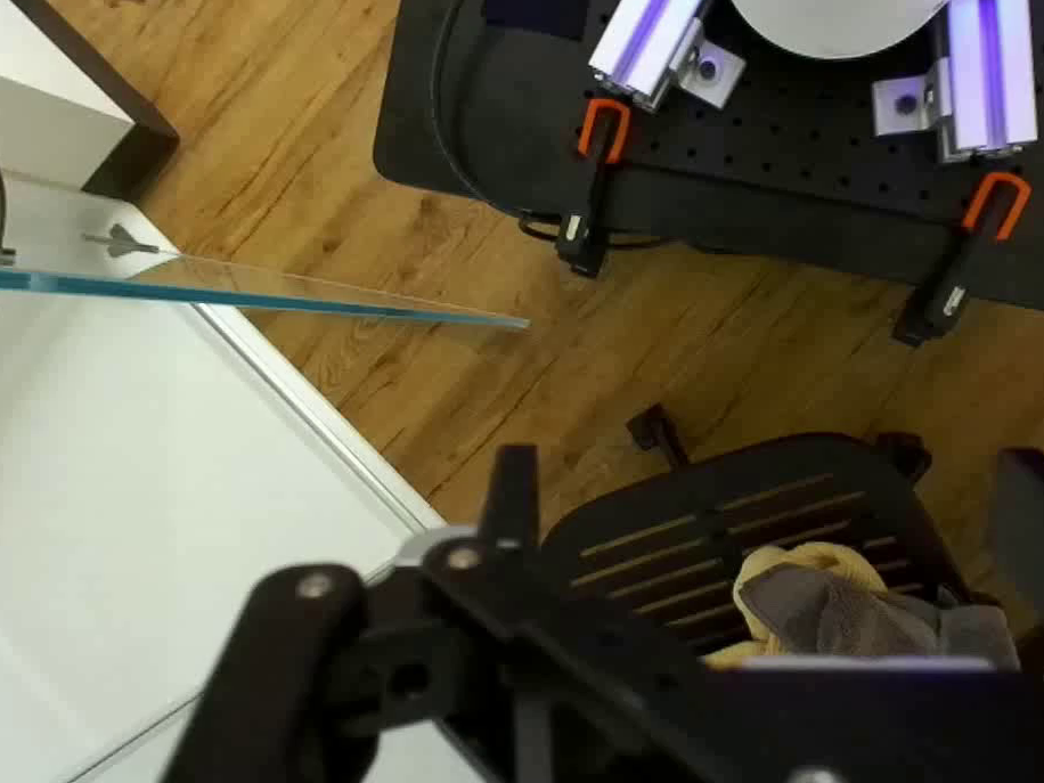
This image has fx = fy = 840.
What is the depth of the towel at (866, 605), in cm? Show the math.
Physical span ≈ 22.7 cm
Edges: (737, 605), (995, 606)
Span in the image = √((995 − 737)² + (606 − 605)²) = 258 px
Depth = focal length × physical span ÷ span in the image = 840 × 22.7 ÷ 258 = 73.9 cm
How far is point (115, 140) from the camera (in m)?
1.330
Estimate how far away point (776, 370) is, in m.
1.289
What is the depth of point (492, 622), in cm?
10.0
